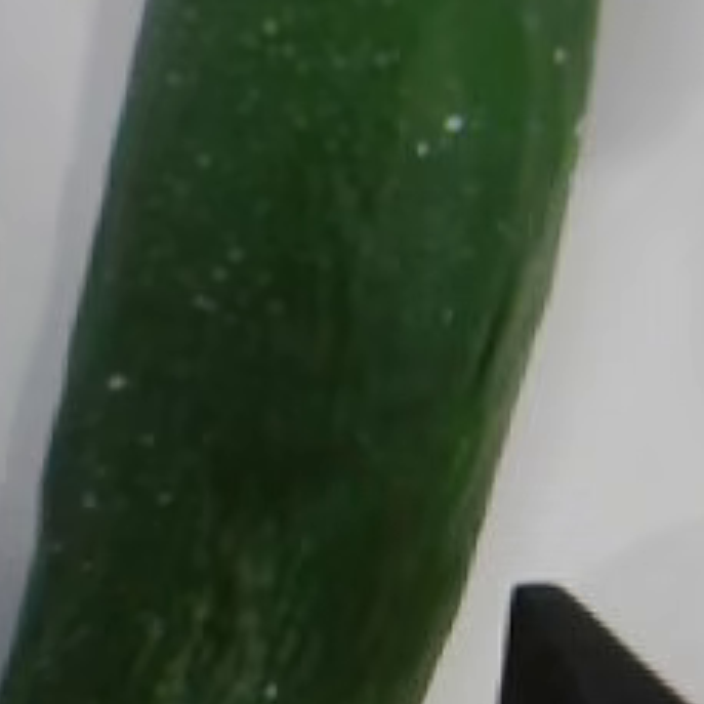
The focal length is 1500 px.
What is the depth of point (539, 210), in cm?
13.7
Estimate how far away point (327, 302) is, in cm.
13.2
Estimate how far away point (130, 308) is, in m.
0.138
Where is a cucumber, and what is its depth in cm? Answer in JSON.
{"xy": [315, 287], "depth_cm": 13.2}
